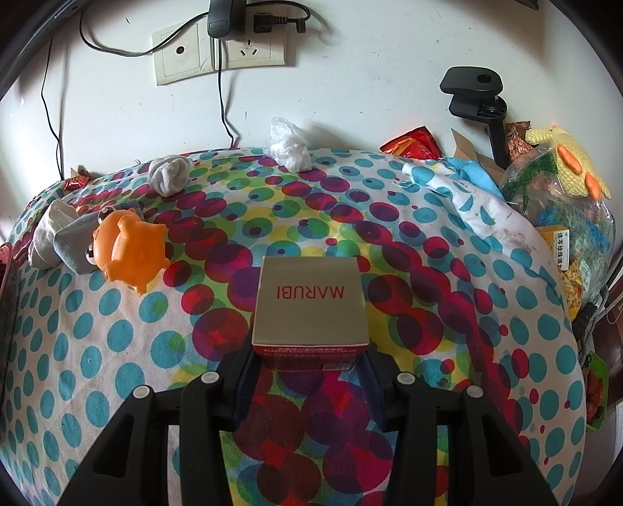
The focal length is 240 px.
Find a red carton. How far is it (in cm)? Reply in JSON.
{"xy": [310, 324], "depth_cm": 8.9}
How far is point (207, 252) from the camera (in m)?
0.17
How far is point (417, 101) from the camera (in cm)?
23.7
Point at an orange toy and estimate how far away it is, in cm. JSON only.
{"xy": [128, 246], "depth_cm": 11.6}
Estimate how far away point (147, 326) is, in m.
0.13
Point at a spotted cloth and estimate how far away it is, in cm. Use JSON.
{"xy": [463, 292], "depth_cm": 14.7}
